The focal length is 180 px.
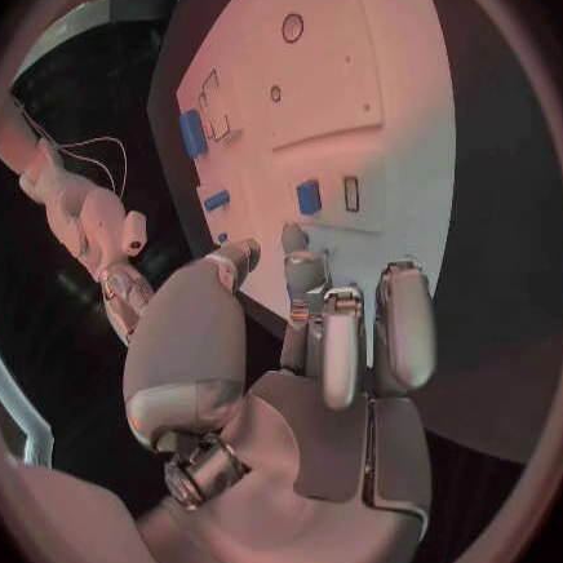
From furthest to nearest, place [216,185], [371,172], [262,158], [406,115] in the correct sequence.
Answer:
[216,185]
[262,158]
[371,172]
[406,115]

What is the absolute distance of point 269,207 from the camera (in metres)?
0.203

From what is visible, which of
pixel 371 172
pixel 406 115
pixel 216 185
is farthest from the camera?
pixel 216 185

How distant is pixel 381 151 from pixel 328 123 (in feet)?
0.145

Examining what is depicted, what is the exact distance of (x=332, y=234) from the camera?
17.0 centimetres

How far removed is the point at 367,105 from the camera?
0.090m

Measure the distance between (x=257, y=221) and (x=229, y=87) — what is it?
0.142 metres

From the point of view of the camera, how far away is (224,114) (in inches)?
6.18

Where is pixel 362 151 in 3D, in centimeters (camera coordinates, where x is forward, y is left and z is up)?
(11.1, -6.2, 7.8)

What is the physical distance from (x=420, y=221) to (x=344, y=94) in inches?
3.74

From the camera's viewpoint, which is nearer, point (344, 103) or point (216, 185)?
point (344, 103)

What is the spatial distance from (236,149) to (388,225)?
0.610 feet

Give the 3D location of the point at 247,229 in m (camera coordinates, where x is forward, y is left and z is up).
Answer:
(0.253, 0.051, 0.063)

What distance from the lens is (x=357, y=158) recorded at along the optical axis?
115 mm

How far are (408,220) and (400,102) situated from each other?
70 millimetres

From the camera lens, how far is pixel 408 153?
91mm

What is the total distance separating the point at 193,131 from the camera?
203 mm

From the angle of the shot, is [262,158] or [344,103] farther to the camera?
[262,158]

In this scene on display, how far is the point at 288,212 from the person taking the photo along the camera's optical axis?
18.7 centimetres

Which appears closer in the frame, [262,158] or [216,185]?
[262,158]

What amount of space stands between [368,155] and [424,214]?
56mm

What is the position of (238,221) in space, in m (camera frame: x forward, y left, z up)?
(0.259, 0.067, 0.074)

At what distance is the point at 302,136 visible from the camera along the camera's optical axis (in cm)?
13.0
